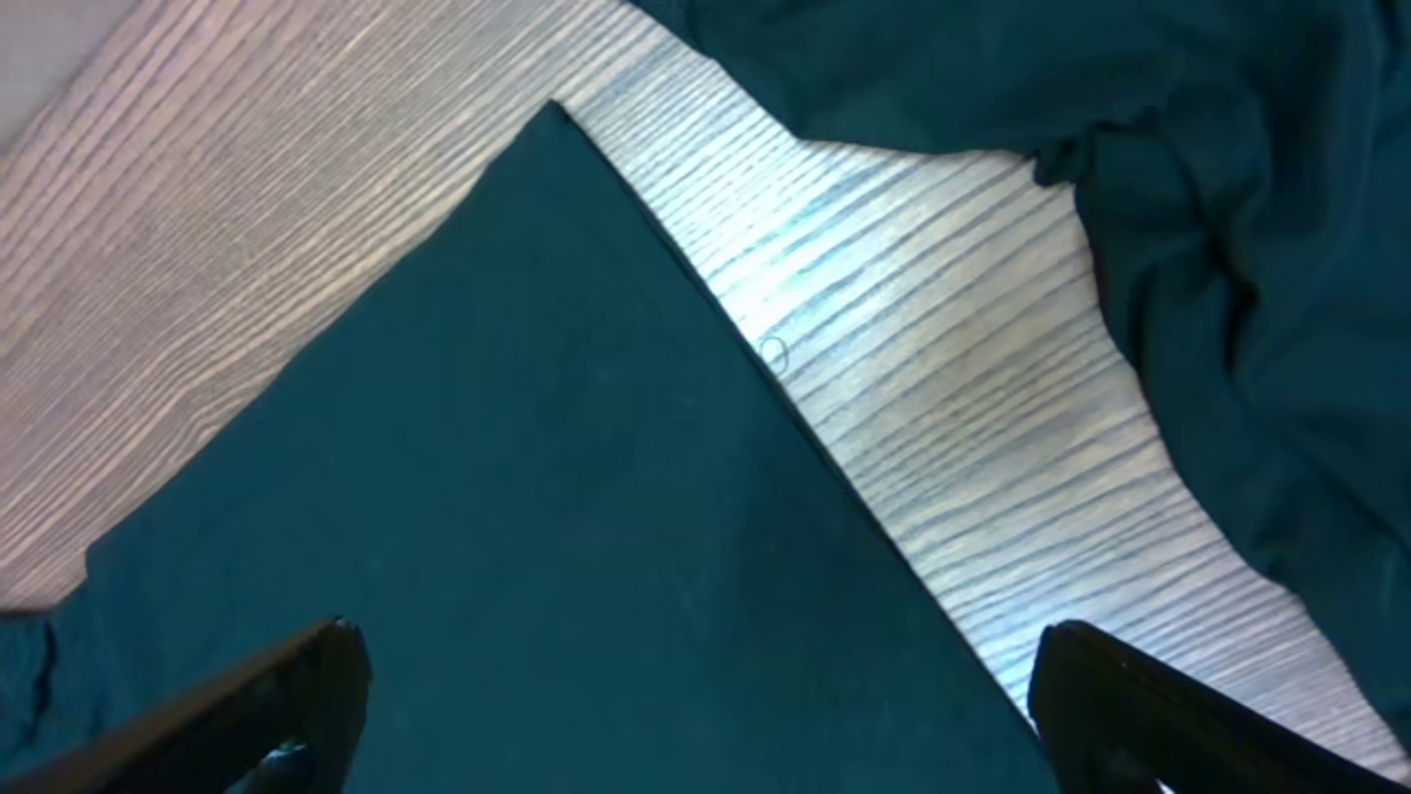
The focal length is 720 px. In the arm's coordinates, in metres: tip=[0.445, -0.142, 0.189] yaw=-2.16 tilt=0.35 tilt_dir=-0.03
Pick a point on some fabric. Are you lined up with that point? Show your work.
Fabric: pixel (1213, 109)
Spot straight below the gripper: (794, 421)
Offset right in the image: about 0.129 m
Offset up in the image: about 0.106 m
Image right, in the arm's axes = (cos(yaw), sin(yaw)) = (cos(-2.16), sin(-2.16)) = (-0.556, -0.831)
Image up, in the arm's axes = (-sin(yaw), cos(yaw)) = (0.831, -0.556)
Move = offset right * image right + offset up * image up = 0.129 * (-0.556, -0.831) + 0.106 * (0.831, -0.556) = (0.016, -0.166) m
Goal = tip + move = (0.445, -0.142) + (0.016, -0.166) = (0.461, -0.308) m
Distance to move = sqrt(0.016^2 + (-0.166)^2) = 0.167 m
Lined up (within 0.02 m)? 0.167 >= 0.02, so no
